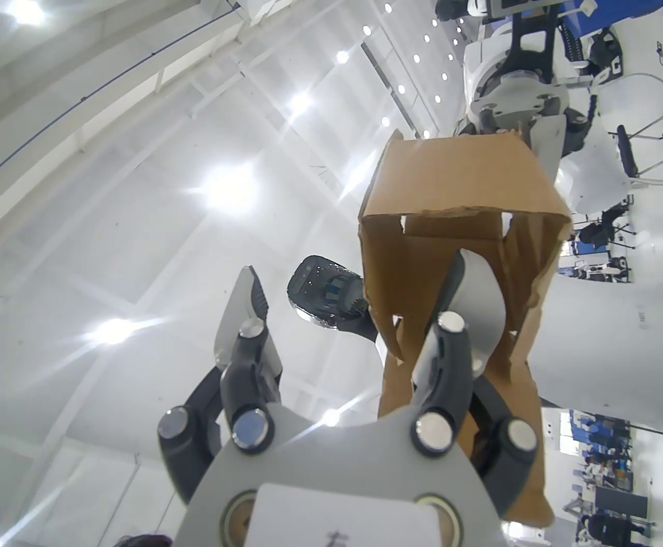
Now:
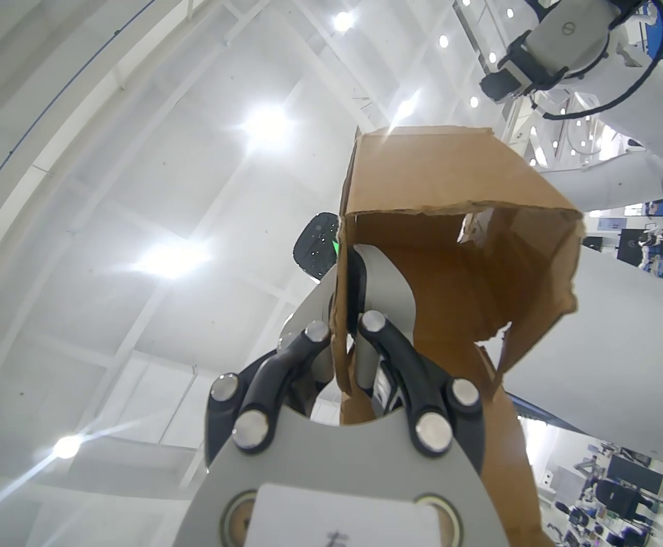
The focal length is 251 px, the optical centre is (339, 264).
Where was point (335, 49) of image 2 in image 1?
[293, 126]
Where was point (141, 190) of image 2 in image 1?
[90, 250]
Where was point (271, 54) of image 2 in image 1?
[233, 129]
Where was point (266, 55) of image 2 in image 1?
[229, 129]
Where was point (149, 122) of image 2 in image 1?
[106, 183]
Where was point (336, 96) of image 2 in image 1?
[294, 165]
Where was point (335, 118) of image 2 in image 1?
[293, 184]
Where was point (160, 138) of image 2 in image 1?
[117, 198]
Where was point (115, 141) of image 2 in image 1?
[67, 201]
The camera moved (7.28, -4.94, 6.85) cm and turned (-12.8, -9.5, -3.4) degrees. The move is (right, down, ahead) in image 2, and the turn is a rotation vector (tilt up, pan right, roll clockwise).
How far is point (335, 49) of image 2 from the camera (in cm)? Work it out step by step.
In image 1: (293, 126)
Lens distortion: too large to triangulate
Depth by eye ≈ 373.2 cm
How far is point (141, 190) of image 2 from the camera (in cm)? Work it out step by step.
In image 1: (90, 250)
Lens distortion: too large to triangulate
Depth by eye ≈ 328.4 cm
